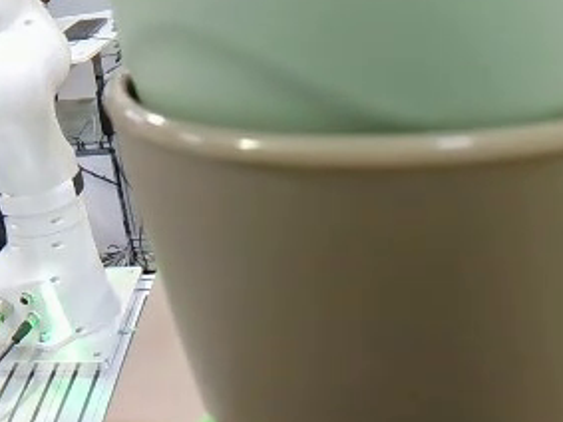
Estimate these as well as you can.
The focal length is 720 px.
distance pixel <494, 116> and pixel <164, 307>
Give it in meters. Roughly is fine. 0.69 metres
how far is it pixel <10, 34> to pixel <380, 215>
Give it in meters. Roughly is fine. 0.80 metres
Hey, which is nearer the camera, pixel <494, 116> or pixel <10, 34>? Pixel <494, 116>
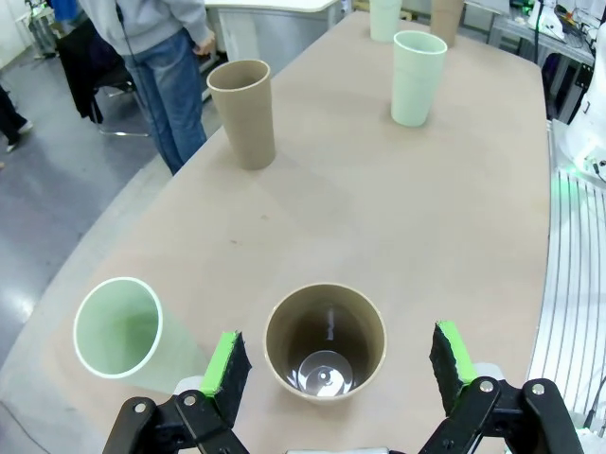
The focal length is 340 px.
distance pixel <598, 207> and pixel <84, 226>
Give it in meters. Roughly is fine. 2.22 metres
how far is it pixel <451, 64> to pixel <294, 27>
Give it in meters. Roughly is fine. 1.93 metres
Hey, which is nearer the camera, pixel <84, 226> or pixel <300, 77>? Pixel <300, 77>
